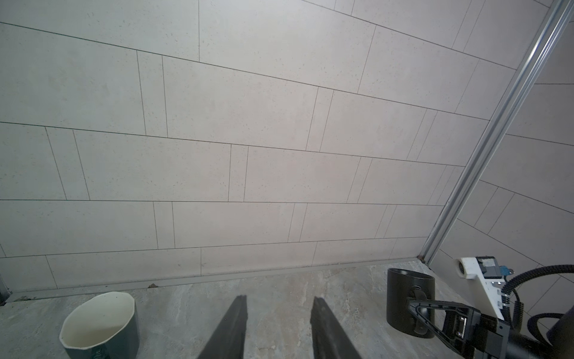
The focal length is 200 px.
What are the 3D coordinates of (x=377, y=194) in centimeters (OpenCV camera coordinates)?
(30.0, 1.0, 60.0)

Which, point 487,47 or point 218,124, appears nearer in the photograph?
point 218,124

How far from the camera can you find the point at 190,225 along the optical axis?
48.5 cm

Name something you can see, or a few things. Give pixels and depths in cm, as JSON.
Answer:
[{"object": "teal mug", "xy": [99, 326], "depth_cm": 32.7}]

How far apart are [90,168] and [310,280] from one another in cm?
56.0

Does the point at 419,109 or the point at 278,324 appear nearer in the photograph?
the point at 278,324

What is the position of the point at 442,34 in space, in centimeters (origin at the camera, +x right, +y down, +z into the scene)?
(37.1, -32.7, 44.9)

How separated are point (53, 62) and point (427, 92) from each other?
2.471 ft

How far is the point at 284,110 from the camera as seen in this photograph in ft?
1.42

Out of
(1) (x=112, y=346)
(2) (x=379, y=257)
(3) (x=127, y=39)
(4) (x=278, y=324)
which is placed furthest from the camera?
(2) (x=379, y=257)

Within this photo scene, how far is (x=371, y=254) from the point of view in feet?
2.31

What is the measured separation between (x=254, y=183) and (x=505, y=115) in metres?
0.73

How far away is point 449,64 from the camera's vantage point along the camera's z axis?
48.4 cm

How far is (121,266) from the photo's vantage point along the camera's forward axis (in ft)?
1.57

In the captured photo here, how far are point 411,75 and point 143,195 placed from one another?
0.66 metres

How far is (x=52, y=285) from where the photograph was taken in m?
0.45

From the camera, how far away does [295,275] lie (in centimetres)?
57.2

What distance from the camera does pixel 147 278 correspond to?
1.671ft
